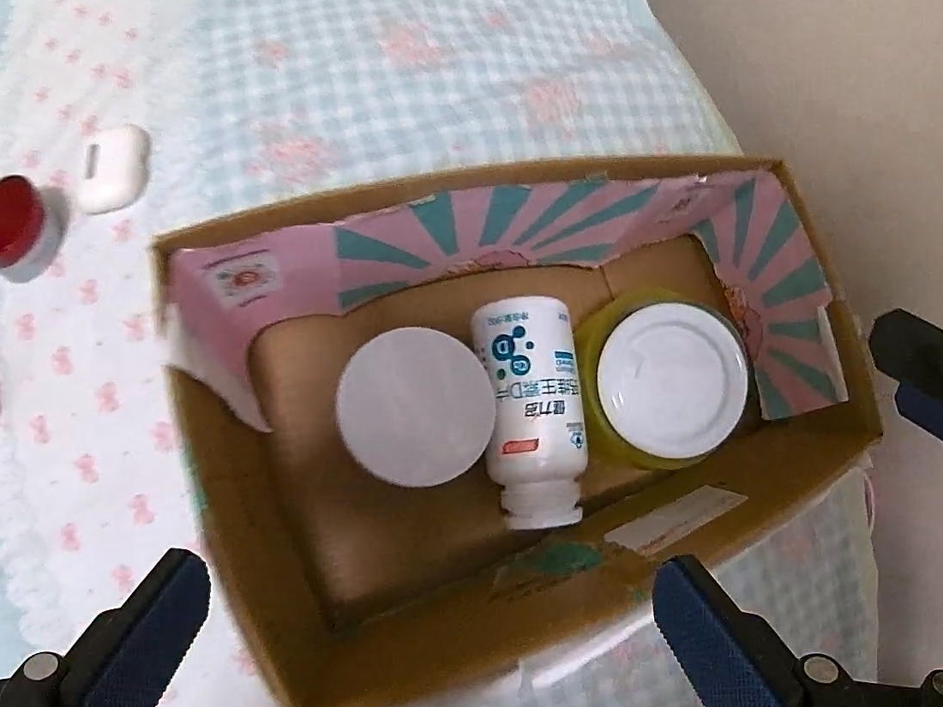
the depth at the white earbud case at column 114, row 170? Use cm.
23.6 cm.

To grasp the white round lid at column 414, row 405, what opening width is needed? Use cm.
6.5 cm.

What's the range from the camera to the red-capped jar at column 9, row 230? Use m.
0.221 m.

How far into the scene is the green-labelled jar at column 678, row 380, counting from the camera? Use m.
0.225 m.

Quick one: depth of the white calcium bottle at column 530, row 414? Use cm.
22.8 cm.

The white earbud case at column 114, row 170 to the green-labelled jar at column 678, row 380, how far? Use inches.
12.5 in.

